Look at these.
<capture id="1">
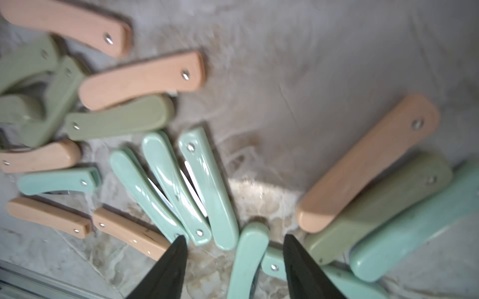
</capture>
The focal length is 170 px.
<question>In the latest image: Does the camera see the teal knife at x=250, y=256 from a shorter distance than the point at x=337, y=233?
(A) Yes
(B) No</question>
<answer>(B) No</answer>
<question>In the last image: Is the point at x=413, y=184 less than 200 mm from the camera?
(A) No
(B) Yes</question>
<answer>(B) Yes</answer>
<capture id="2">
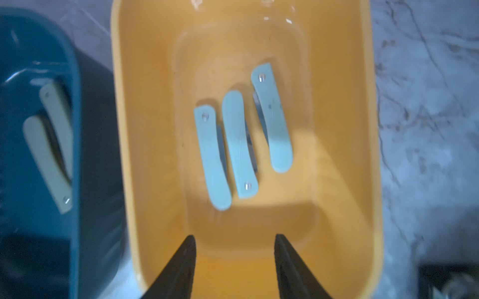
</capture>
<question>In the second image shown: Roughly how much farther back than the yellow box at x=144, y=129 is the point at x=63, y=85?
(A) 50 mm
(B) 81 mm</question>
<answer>(A) 50 mm</answer>
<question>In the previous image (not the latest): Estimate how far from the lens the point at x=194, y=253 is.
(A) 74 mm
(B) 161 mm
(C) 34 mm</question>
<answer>(B) 161 mm</answer>
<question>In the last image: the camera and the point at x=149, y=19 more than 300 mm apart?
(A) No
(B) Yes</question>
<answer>(A) No</answer>
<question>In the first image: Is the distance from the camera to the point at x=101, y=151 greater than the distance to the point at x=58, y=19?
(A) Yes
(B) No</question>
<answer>(A) Yes</answer>
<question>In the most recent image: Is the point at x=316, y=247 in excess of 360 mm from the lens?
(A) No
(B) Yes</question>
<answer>(A) No</answer>
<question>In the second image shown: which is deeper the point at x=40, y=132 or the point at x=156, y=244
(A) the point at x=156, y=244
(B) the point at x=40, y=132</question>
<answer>(B) the point at x=40, y=132</answer>
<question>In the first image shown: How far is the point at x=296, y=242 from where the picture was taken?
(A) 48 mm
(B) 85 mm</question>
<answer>(B) 85 mm</answer>
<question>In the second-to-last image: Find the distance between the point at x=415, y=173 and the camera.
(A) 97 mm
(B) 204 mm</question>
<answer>(A) 97 mm</answer>
